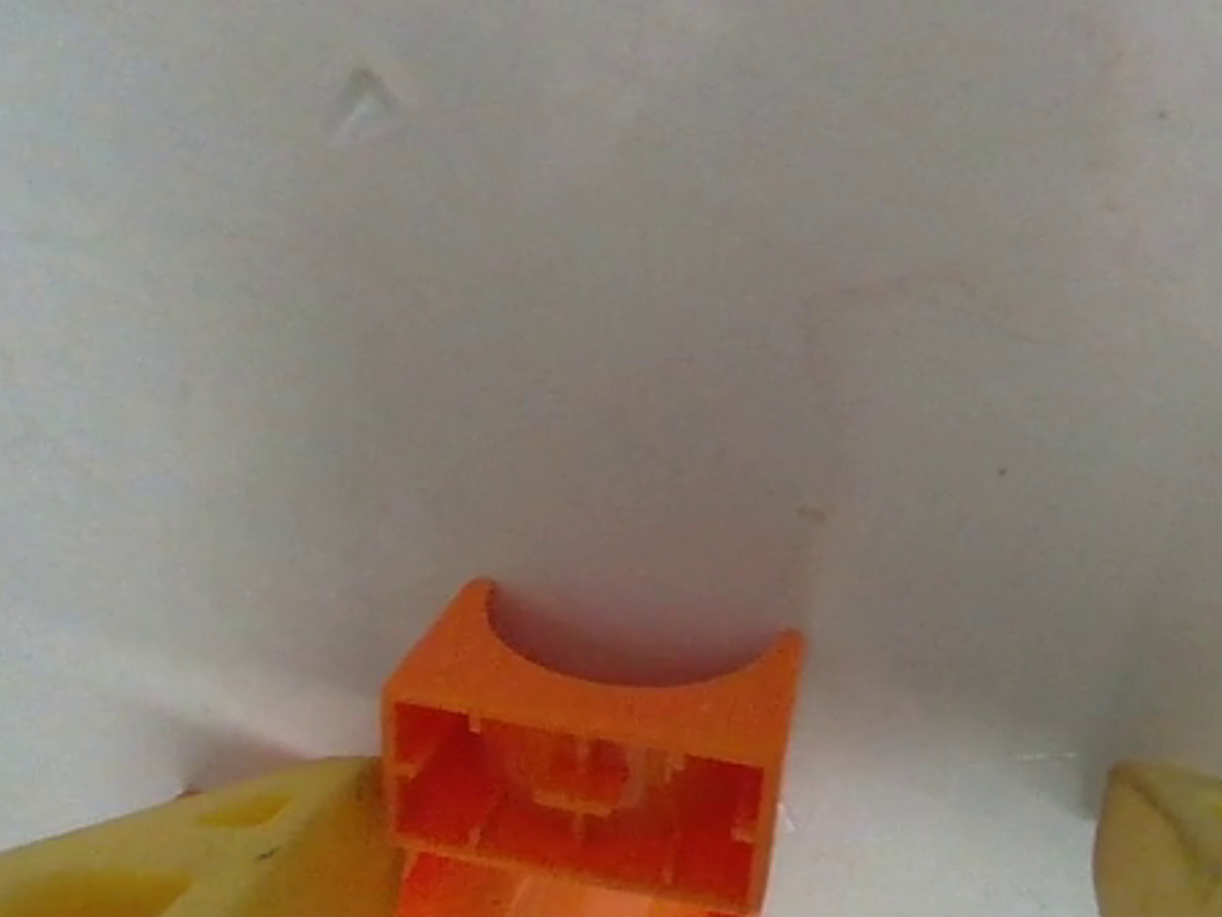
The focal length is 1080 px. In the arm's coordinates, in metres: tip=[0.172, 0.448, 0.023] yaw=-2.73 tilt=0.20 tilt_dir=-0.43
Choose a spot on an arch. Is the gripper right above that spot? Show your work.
Arch: at (585, 831)
Spot straight below the gripper: (752, 814)
Gap right in the picture ≈ -0.013 m
Gap up in the picture ≈ 0.002 m
Picture right, in the arm's axes = (cos(yaw), sin(yaw)) = (cos(-2.73), sin(-2.73)) = (-0.916, -0.400)
Picture up, in the arm's axes = (-sin(yaw), cos(yaw)) = (0.400, -0.916)
Move = gap right × picture right + gap up × picture up = -0.013 × (-0.916, -0.400) + 0.002 × (0.400, -0.916) = (0.013, 0.003) m
Goal = tip + move = (0.172, 0.448) + (0.013, 0.003) = (0.185, 0.451) m
Length of the move = √(0.013² + 0.003²) = 0.013 m
Lined up (within 0.02 m)? 0.013 < 0.02, so yes
